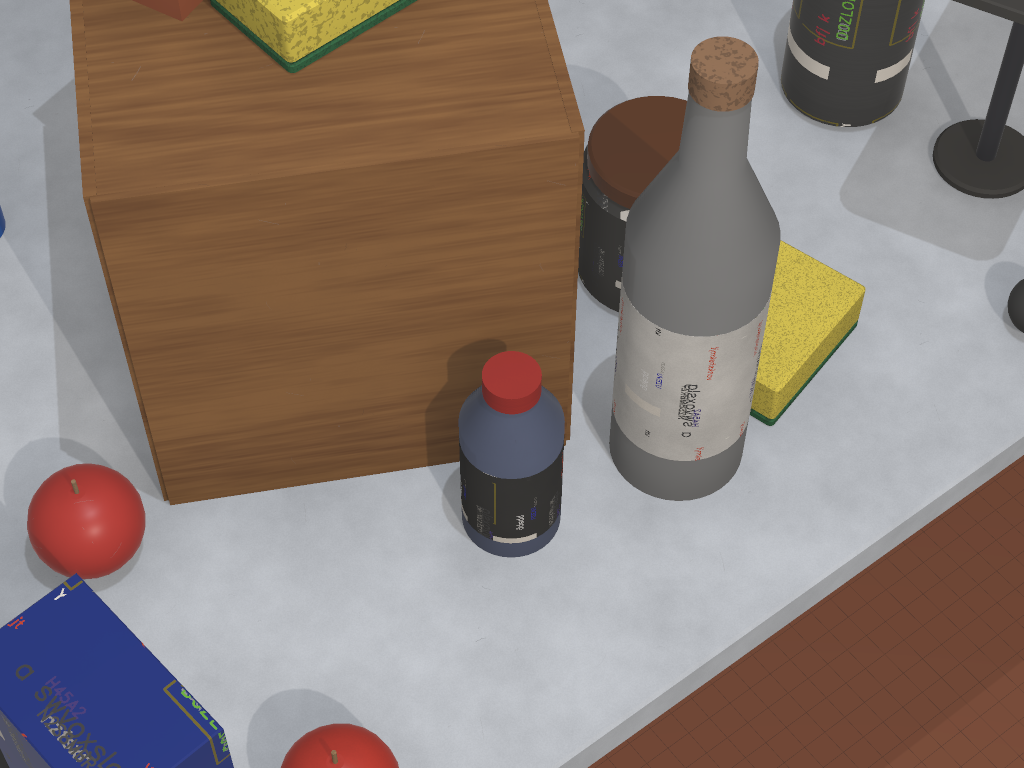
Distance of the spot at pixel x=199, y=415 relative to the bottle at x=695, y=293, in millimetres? 272 mm
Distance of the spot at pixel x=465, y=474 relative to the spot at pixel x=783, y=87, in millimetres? 396 mm
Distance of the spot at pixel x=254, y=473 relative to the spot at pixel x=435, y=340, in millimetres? 142 mm
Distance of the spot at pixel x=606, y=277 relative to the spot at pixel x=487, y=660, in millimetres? 246 mm
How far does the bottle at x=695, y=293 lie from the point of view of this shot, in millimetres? 915 mm
